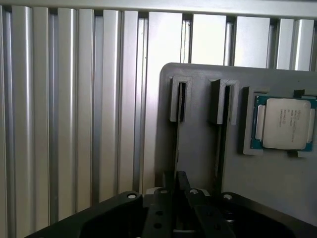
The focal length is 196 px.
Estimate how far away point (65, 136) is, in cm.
17.9
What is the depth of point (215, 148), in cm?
17.7
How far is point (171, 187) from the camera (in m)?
0.12
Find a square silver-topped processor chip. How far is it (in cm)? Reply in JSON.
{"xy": [283, 123], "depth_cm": 16.2}
